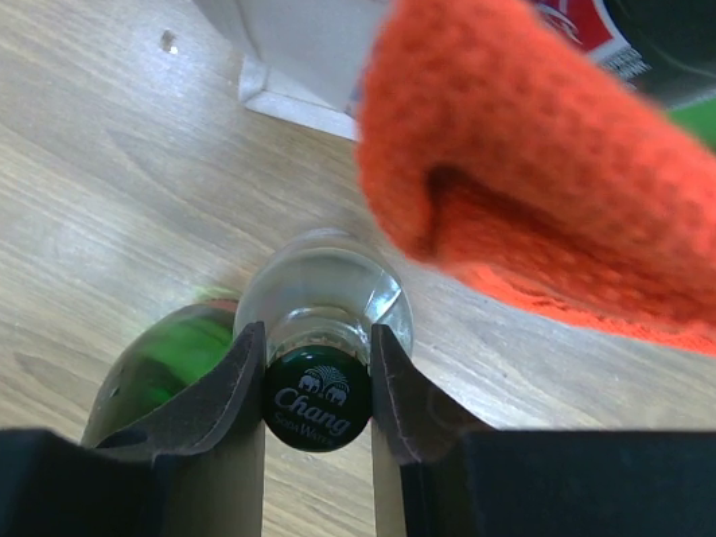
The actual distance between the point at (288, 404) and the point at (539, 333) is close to 237mm.
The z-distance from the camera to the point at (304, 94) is 268mm.
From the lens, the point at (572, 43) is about 130mm away.
